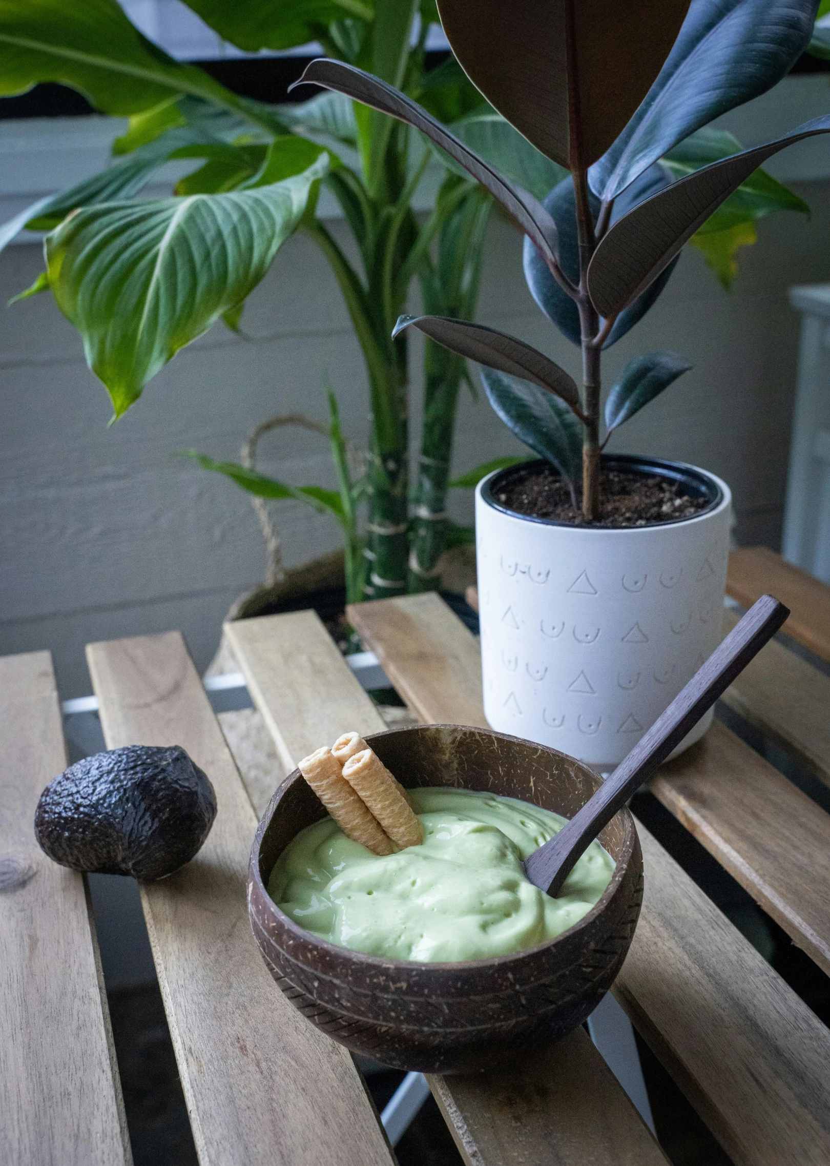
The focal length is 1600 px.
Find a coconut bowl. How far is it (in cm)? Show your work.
Pixel: (472, 988)
Edge pixels: (294, 1005), (633, 827)
Size in pixels = √((633 - 294)² + (1005 - 827)²) = 383 px
True size ≈ 13.4 cm
Distance = focal length · true size / size in pixels = 1600 · 13.4 / 383 = 56.0 cm
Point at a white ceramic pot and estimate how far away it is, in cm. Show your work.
Pixel: (597, 616)
Edge pixels: (504, 730), (713, 476)
Size in pixels = √((713 - 504)² + (730 - 476)²) = 329 px
True size ≈ 15.2 cm
Distance = focal length · true size / size in pixels = 1600 · 15.2 / 329 = 73.9 cm
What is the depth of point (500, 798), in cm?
66.7
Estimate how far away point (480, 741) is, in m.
0.665
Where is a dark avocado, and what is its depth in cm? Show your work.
Pixel: (126, 813)
Edge pixels: (35, 827), (214, 799)
Size in pixels = √((214 - 35)² + (827 - 799)²) = 181 px
True size ≈ 7.9 cm
Distance = focal length · true size / size in pixels = 1600 · 7.9 / 181 = 69.8 cm
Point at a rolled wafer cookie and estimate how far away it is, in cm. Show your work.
Pixel: (344, 801)
Edge pixels: (308, 756), (384, 854)
Size in pixels = √((384 - 308)² + (854 - 756)²) = 124 px
True size ≈ 4.8 cm
Distance = focal length · true size / size in pixels = 1600 · 4.8 / 124 = 61.9 cm
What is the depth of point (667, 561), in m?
0.719
